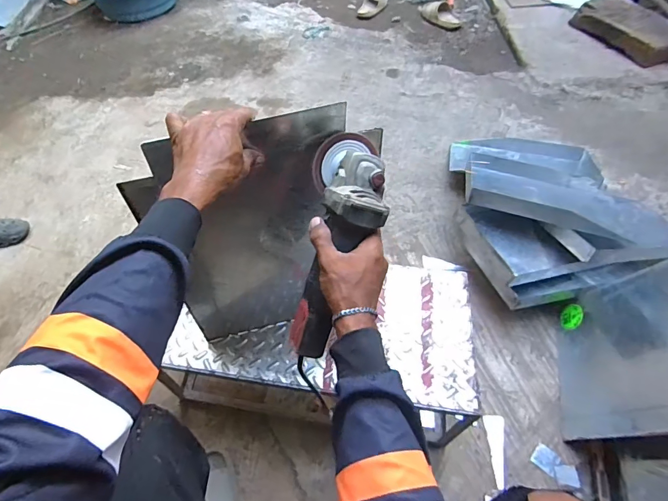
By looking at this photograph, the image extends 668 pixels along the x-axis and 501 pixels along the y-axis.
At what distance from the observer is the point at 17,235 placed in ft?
4.390

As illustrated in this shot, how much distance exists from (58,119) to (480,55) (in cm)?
212.6

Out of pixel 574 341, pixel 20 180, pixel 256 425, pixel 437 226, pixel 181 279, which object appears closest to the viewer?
pixel 181 279

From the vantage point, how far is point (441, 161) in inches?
61.26

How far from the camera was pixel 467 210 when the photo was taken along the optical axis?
120.1 cm

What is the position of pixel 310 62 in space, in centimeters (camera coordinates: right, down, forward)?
(-12.9, -98.8, 199.4)

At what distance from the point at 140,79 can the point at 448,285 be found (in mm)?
1918

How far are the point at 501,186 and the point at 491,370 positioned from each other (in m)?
0.557

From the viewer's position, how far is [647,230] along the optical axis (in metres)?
1.383

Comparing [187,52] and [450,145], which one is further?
[187,52]

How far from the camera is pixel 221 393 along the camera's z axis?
104.7 cm

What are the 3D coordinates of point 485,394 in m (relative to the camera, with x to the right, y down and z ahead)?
(0.381, 0.363, 1.093)

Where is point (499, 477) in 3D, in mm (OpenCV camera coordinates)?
(373, 516, 1001)

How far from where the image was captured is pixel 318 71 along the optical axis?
6.375ft

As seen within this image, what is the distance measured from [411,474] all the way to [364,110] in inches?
61.99

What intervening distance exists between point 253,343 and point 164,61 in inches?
75.45

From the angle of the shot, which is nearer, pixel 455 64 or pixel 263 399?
pixel 263 399

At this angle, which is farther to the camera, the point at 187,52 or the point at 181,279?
the point at 187,52

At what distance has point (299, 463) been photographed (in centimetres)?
99.7

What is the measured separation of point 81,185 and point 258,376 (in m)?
1.235

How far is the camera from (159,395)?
3.575 feet

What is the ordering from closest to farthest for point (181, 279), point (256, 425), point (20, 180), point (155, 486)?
point (181, 279) < point (155, 486) < point (256, 425) < point (20, 180)

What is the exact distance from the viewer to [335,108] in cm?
48.4
